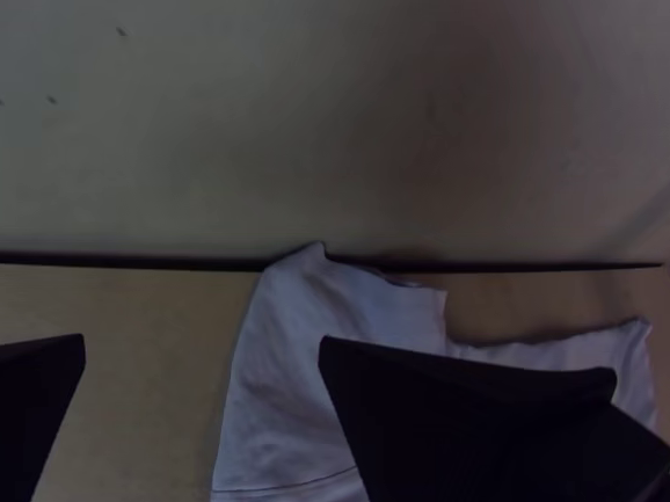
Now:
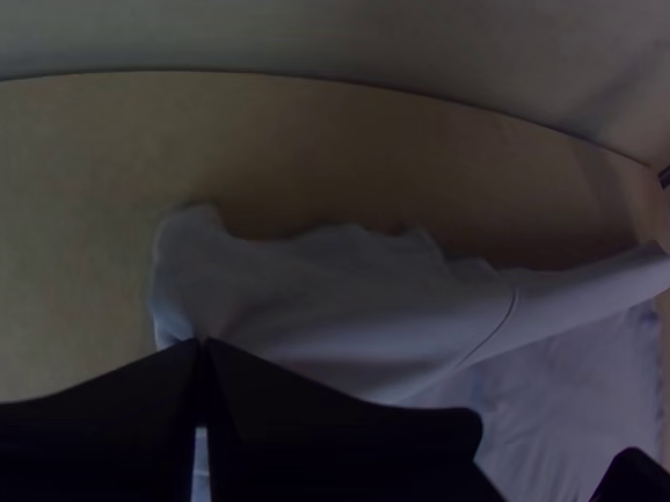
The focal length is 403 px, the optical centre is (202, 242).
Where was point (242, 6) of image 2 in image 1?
[248, 209]
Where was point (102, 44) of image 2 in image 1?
[105, 235]
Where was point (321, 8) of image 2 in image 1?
[331, 208]
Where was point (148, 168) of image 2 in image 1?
[148, 382]
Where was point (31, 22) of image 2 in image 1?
[32, 213]
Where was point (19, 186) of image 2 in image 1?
hidden
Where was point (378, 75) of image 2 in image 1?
[387, 254]
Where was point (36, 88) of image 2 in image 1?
[42, 276]
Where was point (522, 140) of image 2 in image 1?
[530, 289]
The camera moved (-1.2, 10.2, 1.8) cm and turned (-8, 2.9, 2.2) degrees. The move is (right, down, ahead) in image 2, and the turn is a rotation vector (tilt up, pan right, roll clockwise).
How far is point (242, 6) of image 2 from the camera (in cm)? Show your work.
In image 1: (248, 209)
Lens distortion: too large to triangulate
Estimated depth ≈ 23.8 cm
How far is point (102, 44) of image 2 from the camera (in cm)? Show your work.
In image 1: (105, 235)
Lens distortion: too large to triangulate
Estimated depth ≈ 26.0 cm
